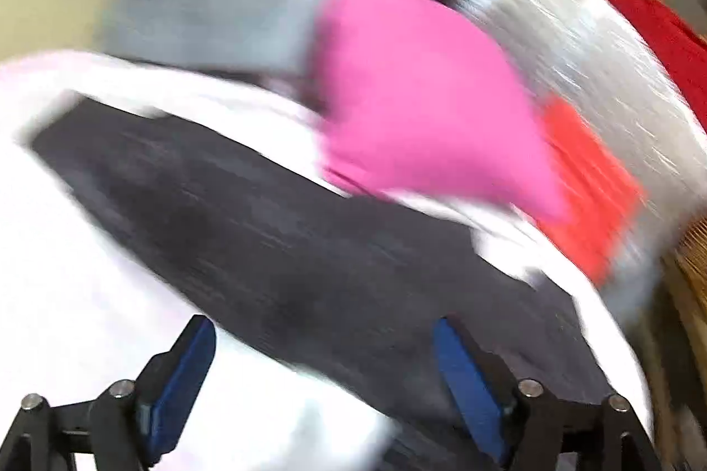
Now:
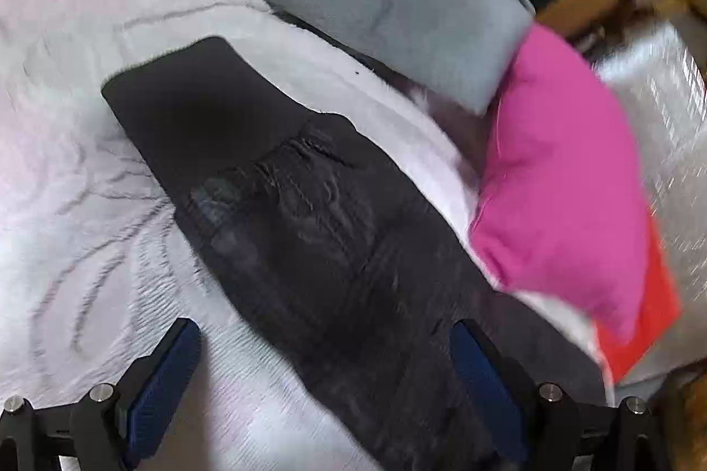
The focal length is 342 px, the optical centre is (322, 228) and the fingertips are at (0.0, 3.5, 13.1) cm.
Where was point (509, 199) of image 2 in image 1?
[356, 128]
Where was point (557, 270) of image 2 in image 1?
[429, 172]
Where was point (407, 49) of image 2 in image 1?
[225, 47]
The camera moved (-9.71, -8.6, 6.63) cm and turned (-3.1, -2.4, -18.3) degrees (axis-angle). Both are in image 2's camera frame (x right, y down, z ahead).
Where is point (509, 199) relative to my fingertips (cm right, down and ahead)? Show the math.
Same point in image 1: (356, 128)
Lens distortion: too large to triangulate
Depth: about 28.4 cm
Right of the camera: about 17.4 cm
Down from the camera: about -2.7 cm
From the fingertips = (right, down, depth) - fingertips = (17.4, -2.7, 28.4) - (0.0, 3.5, 13.1) = (17.4, -6.2, 15.3) cm
Is that point where the fingertips would close? no
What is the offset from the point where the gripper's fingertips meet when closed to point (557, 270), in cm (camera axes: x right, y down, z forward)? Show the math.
Same point in image 1: (429, 172)
Lens distortion: too large to triangulate
Depth: about 26.4 cm
Right of the camera: about 22.0 cm
Down from the camera: about 4.0 cm
From the fingertips = (right, down, depth) - fingertips = (22.0, 4.0, 26.4) - (0.0, 3.5, 13.1) = (22.0, 0.5, 13.3) cm
Is that point where the fingertips would close? no
